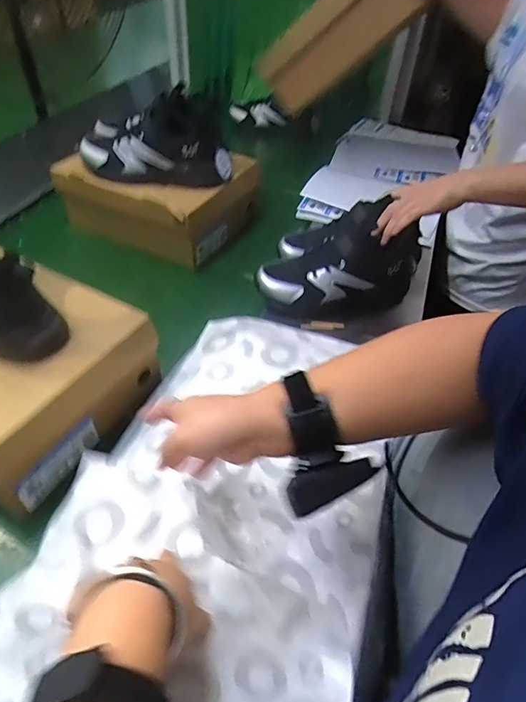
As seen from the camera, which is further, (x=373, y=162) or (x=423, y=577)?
(x=373, y=162)

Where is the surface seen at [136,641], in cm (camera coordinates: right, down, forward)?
(-6.4, 14.6, 22.6)

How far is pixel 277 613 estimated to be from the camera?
13.99 inches

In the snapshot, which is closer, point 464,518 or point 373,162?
point 464,518

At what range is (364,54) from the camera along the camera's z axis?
0.871m

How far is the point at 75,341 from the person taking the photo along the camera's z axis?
0.501 metres

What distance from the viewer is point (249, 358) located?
57.4 cm

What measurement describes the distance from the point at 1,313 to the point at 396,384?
0.380 metres

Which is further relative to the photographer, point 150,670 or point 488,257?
point 488,257

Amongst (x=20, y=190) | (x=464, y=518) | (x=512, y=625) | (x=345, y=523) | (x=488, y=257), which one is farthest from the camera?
(x=20, y=190)

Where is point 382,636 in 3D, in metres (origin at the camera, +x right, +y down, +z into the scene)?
(0.112, 0.266, 0.417)

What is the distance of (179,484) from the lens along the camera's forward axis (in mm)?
431

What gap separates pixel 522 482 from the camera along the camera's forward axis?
0.268 meters

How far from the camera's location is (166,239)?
748 millimetres

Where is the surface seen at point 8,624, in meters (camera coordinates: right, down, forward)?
(-0.184, 0.198, 0.324)

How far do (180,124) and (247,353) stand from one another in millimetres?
405

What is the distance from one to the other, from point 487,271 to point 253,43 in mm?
770

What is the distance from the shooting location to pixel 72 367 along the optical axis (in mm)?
466

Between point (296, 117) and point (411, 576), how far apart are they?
1031 mm

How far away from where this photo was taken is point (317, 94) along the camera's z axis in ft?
3.381

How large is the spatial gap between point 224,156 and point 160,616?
0.664m

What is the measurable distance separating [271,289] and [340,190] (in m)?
0.428

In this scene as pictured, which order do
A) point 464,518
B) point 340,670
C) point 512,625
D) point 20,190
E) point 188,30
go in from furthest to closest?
point 188,30
point 20,190
point 464,518
point 340,670
point 512,625
